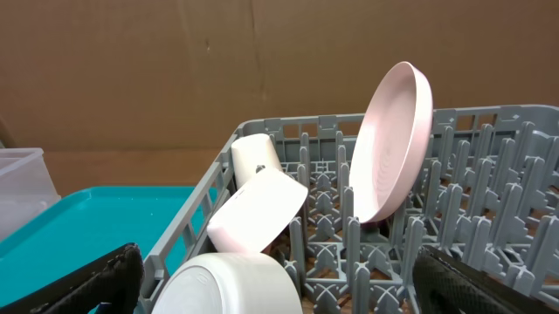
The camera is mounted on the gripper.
Depth-wise, along the approach, the small white cup located at <253, 151> lies in front of the fingers by 278 mm.
Distance from the fingertips to the grey rack located at <482, 201>: 345 mm.
The pink plate located at <395, 131> lies to the gripper's right.
With respect to the gripper tips, the lateral displacement of the small white cup located at <253, 151> is 33 mm left.
Only counting the approach direction, the pink plate located at <395, 131> is forward of the fingertip plane by 253 mm.
